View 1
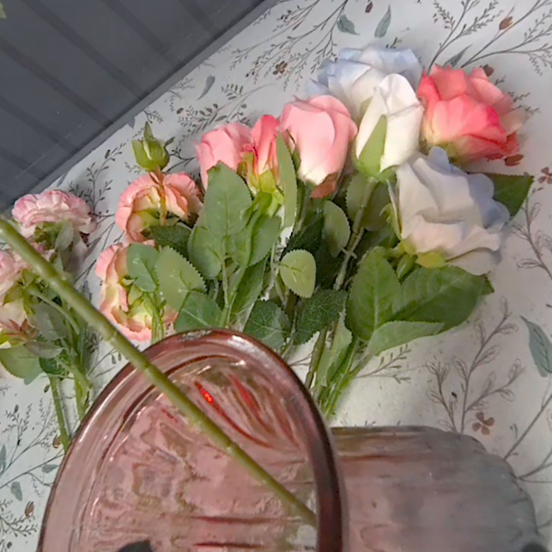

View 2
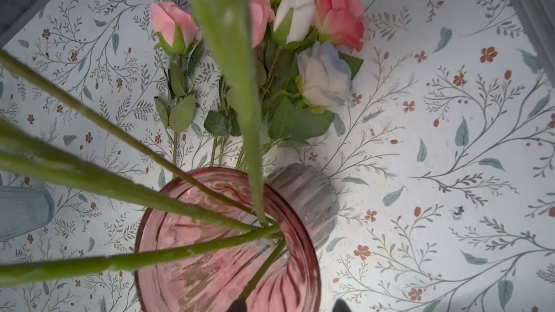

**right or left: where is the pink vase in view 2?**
left

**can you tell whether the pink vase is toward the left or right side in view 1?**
right

